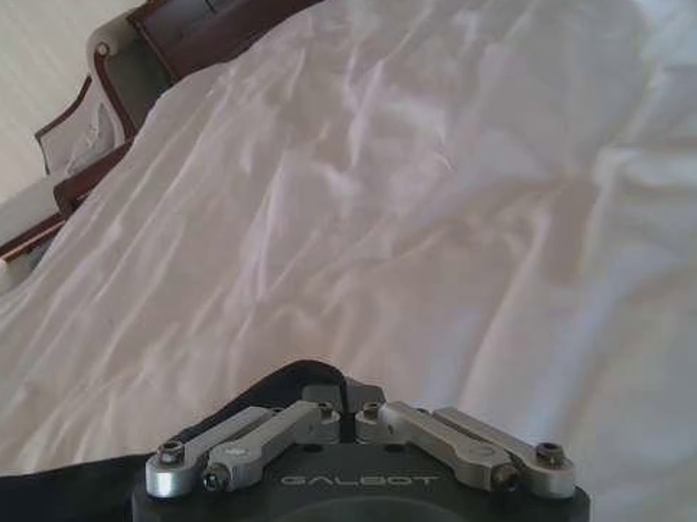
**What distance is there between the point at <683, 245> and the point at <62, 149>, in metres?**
3.735 metres

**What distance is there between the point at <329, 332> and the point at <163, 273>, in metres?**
0.265 metres

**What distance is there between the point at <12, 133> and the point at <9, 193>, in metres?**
0.459 metres

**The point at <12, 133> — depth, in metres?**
3.478 metres

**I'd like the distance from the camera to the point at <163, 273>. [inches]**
21.8 inches

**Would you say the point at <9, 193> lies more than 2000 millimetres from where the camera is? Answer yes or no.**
yes

